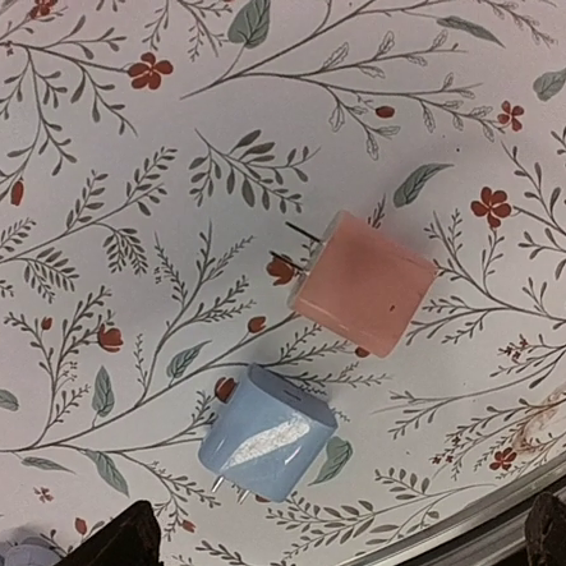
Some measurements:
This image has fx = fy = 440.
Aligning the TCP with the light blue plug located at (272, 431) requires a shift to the left.
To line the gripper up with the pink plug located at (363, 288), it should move 8 mm to the right and 27 mm up.
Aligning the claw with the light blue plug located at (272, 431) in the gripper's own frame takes 26 mm to the left and 23 mm down.
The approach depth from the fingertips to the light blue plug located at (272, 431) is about 62 mm.
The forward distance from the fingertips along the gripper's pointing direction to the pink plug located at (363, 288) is 81 mm.
